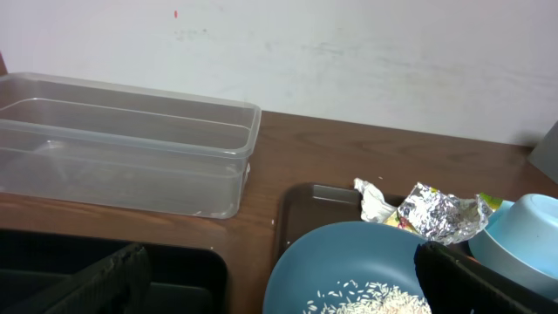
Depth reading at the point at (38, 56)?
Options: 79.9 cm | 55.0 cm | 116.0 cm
55.0 cm

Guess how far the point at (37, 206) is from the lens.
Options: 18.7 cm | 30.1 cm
30.1 cm

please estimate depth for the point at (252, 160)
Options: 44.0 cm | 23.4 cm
44.0 cm

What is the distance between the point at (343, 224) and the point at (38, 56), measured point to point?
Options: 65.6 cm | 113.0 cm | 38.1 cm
65.6 cm

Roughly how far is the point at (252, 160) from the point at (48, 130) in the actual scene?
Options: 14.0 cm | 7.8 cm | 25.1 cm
25.1 cm

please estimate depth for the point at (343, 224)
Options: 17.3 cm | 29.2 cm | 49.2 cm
29.2 cm

